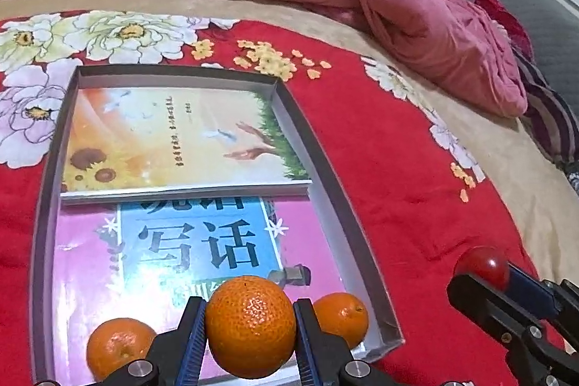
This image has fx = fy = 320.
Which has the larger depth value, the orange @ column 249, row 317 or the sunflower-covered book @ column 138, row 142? the sunflower-covered book
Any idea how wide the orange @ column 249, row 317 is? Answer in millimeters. 30 millimeters
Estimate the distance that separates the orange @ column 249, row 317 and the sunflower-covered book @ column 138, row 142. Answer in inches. 8.0 inches
